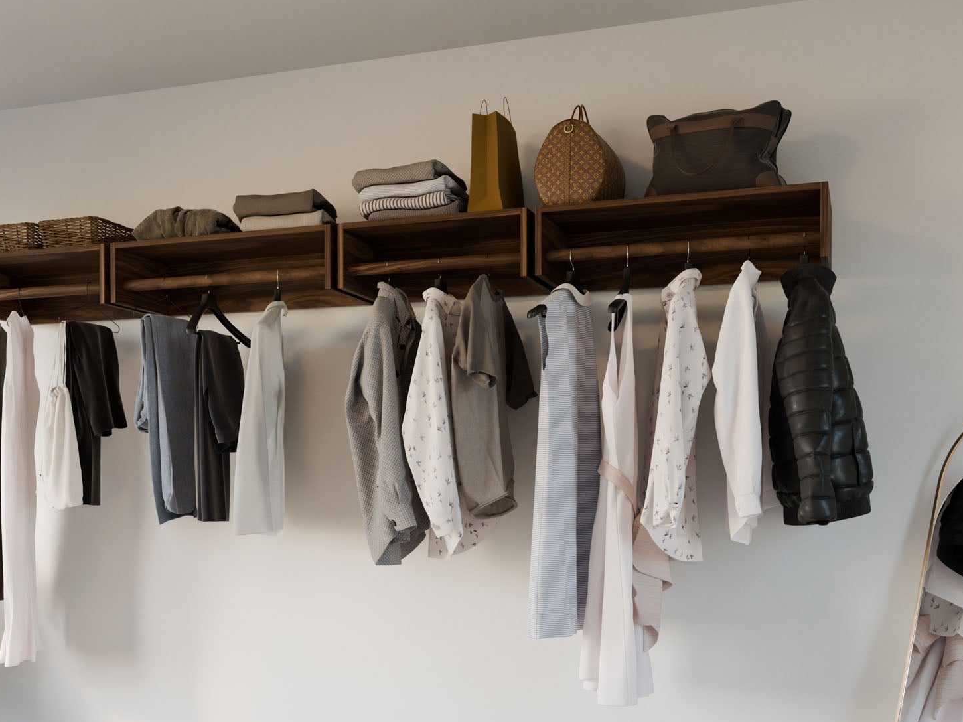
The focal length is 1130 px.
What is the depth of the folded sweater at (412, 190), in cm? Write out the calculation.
Edges: (360, 202), (458, 187)
Actual size ~ 27.5 cm
Size in the image = sqrt((458 - 360)**2 + (202 - 187)**2) = 99 px
Distance = focal length * actual size / size in the image = 1130 * 27.5 / 99 = 313.9 cm
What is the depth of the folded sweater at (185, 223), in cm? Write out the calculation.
Edges: (132, 233), (238, 225)
Actual size ~ 32.1 cm
Size in the image = sqrt((238 - 132)**2 + (233 - 225)**2) = 106 px
Distance = focal length * actual size / size in the image = 1130 * 32.1 / 106 = 342.2 cm
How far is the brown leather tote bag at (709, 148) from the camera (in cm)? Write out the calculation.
Edges: (647, 131), (790, 119)
Actual size ~ 36.7 cm
Size in the image = sqrt((790 - 647)**2 + (131 - 119)**2) = 144 px
Distance = focal length * actual size / size in the image = 1130 * 36.7 / 144 = 288.0 cm
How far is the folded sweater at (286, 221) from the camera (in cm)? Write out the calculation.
Edges: (239, 224), (330, 216)
Actual size ~ 26.5 cm
Size in the image = sqrt((330 - 239)**2 + (224 - 216)**2) = 91 px
Distance = focal length * actual size / size in the image = 1130 * 26.5 / 91 = 329.1 cm
